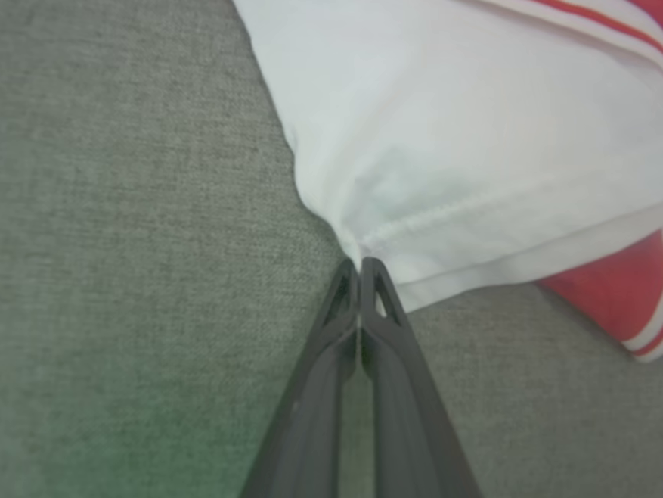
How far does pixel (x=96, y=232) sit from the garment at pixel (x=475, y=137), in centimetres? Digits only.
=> 10.3
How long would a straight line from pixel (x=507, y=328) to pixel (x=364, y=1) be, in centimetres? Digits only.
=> 11.5
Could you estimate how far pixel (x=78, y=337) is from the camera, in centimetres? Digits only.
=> 8.8
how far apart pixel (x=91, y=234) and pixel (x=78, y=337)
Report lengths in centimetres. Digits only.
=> 2.5
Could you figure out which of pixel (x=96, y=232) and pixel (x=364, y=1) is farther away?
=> pixel (x=364, y=1)
